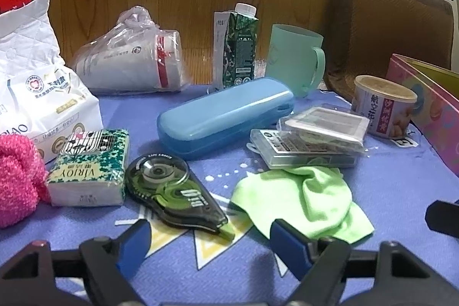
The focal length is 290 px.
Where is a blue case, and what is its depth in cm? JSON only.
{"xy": [227, 115], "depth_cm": 24.8}
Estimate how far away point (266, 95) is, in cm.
27.2
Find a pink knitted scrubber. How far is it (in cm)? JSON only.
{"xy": [0, 179], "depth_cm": 14.0}
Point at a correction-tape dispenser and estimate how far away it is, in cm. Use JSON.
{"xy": [176, 194], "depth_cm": 18.8}
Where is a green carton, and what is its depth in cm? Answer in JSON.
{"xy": [238, 47], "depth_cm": 34.2}
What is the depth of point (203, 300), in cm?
13.4
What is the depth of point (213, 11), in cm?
43.6
